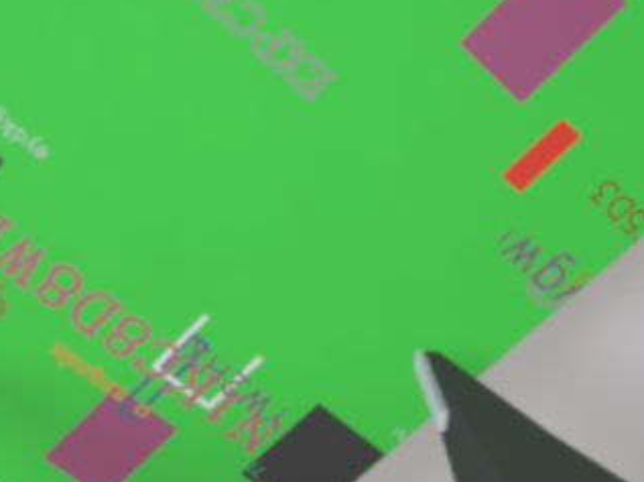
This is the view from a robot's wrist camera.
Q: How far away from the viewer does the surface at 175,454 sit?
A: 0.191 m
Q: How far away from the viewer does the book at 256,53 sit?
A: 0.152 m
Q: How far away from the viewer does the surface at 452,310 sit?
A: 0.183 m
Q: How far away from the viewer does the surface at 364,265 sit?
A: 0.175 m
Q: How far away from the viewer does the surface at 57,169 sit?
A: 0.157 m
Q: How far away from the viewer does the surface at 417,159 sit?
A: 0.166 m
